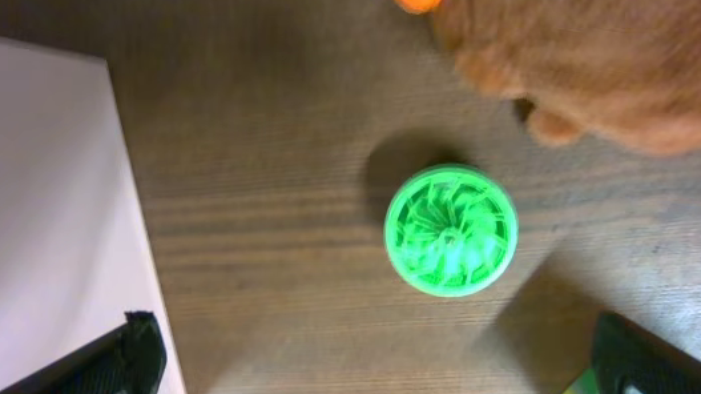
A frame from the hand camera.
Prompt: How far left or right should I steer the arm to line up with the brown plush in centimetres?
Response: right 6.5 centimetres

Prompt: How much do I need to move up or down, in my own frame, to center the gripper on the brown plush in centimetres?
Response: up 6.0 centimetres

